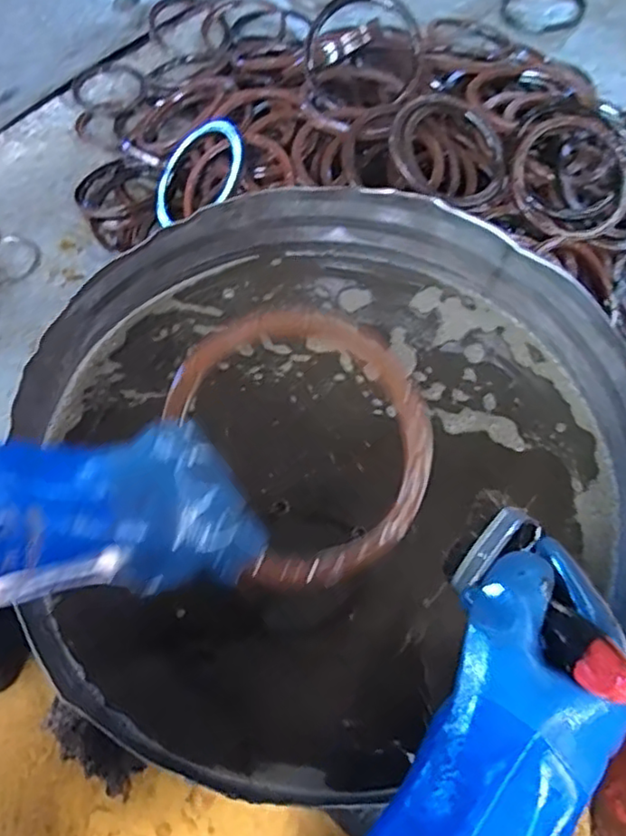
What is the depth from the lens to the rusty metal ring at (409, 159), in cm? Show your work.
Opposite edges: (388, 151), (503, 151)
Actual span across the line of sight ≈ 17.5 cm
Span in the image = 503 - 388 = 115 px
Focal length ≈ 630 px
Depth = focal length × actual span / span in the image = 630 × 17.5 / 115 = 95.9 cm
